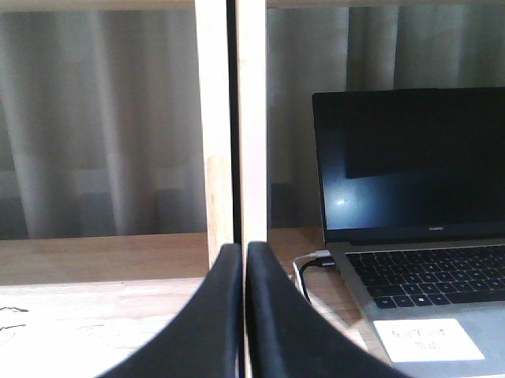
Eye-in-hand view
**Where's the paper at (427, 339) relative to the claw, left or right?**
Right

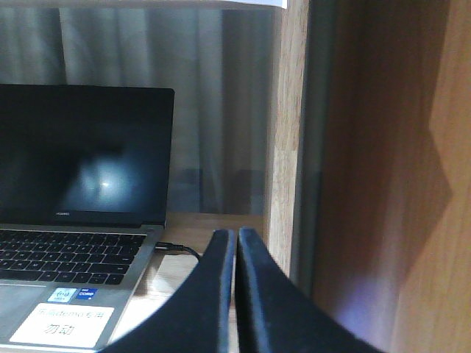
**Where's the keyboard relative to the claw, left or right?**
Left

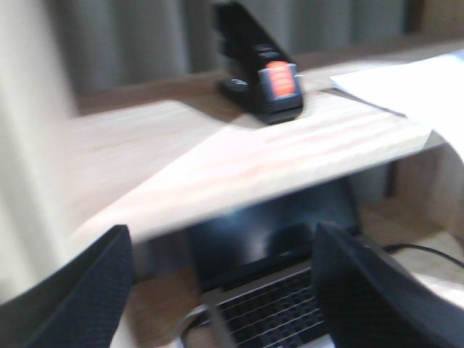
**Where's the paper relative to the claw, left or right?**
Right

